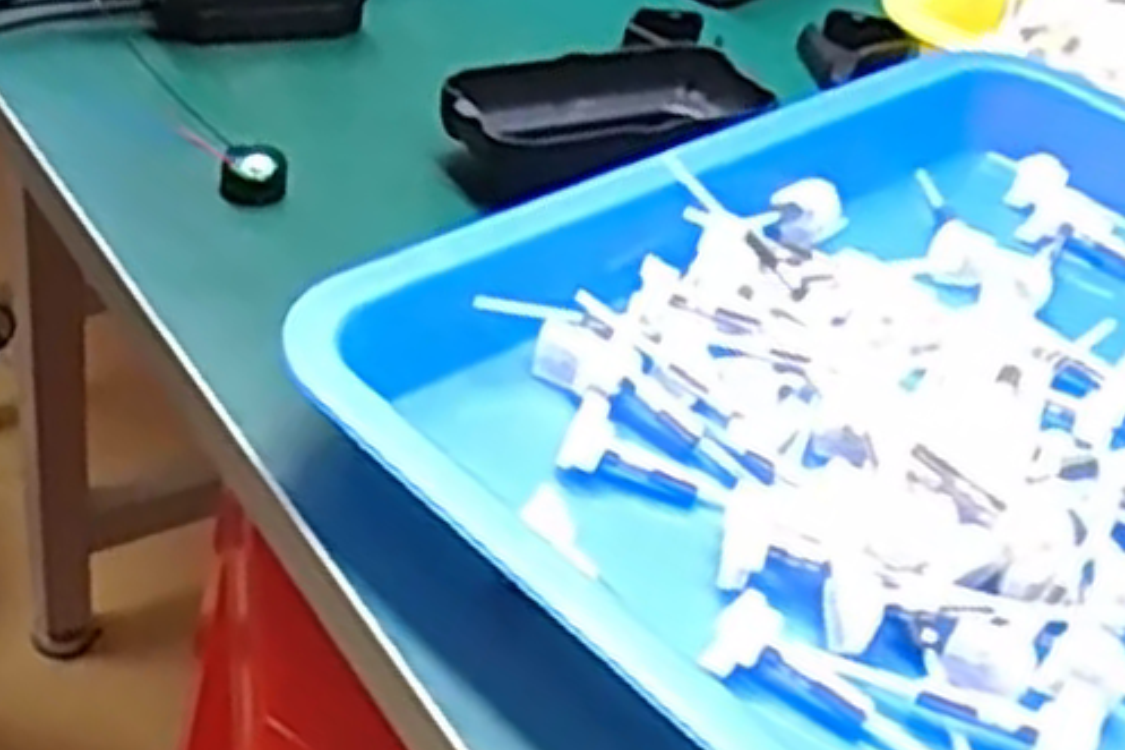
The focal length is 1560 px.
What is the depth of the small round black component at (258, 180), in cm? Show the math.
Endpoints: (219, 175), (288, 175)
Actual span ≈ 2.2 cm
Span in pixels = 288 − 219 = 69 px
Depth = focal length × actual span ÷ span in pixels = 1560 × 2.2 ÷ 69 = 49.7 cm
